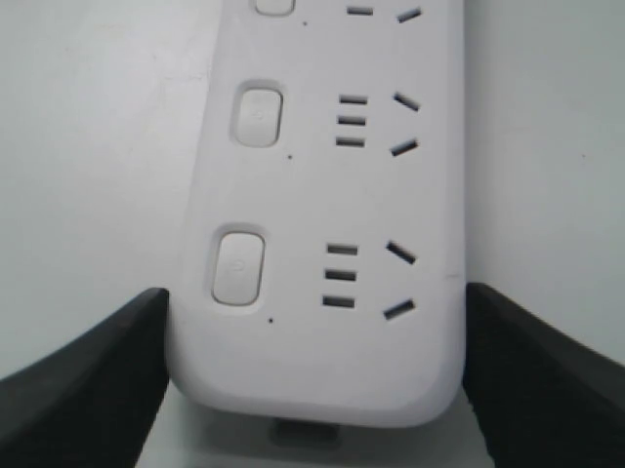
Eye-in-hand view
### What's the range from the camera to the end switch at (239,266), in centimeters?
10.8 cm

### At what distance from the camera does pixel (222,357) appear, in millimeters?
101 mm

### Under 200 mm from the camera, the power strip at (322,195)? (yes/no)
yes

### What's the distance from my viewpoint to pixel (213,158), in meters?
0.117 m

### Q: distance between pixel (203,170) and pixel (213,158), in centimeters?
0.4 cm

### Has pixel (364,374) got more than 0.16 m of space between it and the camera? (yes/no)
no

